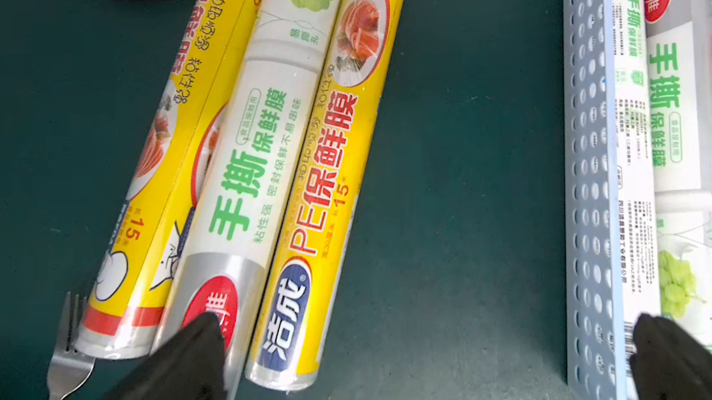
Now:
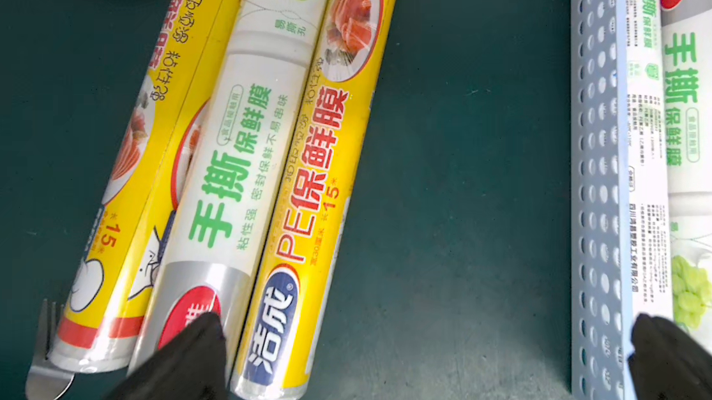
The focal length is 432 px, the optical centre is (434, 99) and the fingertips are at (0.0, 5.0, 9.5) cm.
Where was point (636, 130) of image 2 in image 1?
[623, 132]
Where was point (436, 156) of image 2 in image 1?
[439, 157]
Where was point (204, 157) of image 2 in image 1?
[223, 156]
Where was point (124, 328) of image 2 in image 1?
[145, 317]
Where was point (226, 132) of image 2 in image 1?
[244, 132]
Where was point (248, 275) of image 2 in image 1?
[262, 267]
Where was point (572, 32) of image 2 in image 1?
[565, 42]
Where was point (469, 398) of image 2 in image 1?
[470, 389]
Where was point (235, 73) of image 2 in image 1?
[252, 77]
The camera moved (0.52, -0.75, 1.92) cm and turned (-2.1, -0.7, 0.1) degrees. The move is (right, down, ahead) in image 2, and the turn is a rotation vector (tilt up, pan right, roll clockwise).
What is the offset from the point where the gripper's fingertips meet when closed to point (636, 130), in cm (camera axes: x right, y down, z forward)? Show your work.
Match in image 1: (623, 132)
Lens distortion: small
With the camera's turn undone = (623, 132) rotated by (2.1, 0.7, -0.1) degrees = (629, 116)
Shift in y = 116 − 130 = -14 px
Pixels from centre = 116 − 99 = 17 px
Depth = (focal length × move down − pixels from centre × move ahead) / shift = (432 × (-0.75) − 17 × 1.92) / (-14) = (-324 − 32.64) / (-14) = -356.64 / (-14) = 25.5 cm
Right of the camera ≈ 12.0 cm
Down from the camera ≈ 1.7 cm
Offset = (right, down, depth) − fingertips = (12.0, 1.7, 25.5) − (0.0, 5.0, 9.5) = (12.0, -3.3, 16.0) cm
Between the fingers? no
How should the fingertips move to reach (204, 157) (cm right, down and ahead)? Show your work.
Match in image 1: (223, 156)
Lens distortion: small
With the camera's turn undone = (223, 156) rotated by (2.1, 0.7, -0.1) degrees = (230, 140)
Shift in x = 230 − 204 = 26 px
Pixels from centre = 230 − 434 = -204 px
Depth = (focal length × move right − pixels from centre × move ahead) / shift = (432 × 0.52 − (-204) × 1.92) / 26 = (224.64 − (-391.68)) / 26 = 616.32 / 26 = 23.7 cm
Right of the camera ≈ -12.6 cm
Down from the camera ≈ 3.0 cm
Offset = (right, down, depth) − fingertips = (-12.6, 3.0, 23.7) − (0.0, 5.0, 9.5) = (-12.6, -2.0, 14.2) cm
Between the fingers? no
